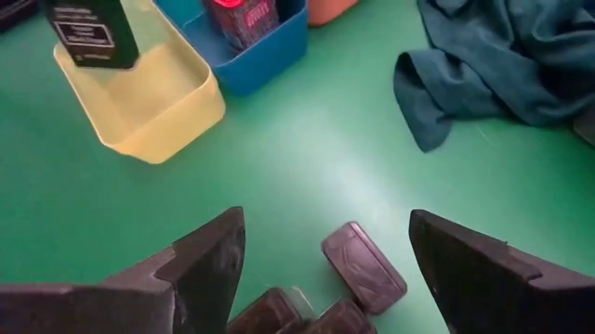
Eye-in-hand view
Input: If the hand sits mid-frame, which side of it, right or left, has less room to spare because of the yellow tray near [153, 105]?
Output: Left
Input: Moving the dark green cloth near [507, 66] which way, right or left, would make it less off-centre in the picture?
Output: Left
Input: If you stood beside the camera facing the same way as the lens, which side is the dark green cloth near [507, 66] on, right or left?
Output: Right
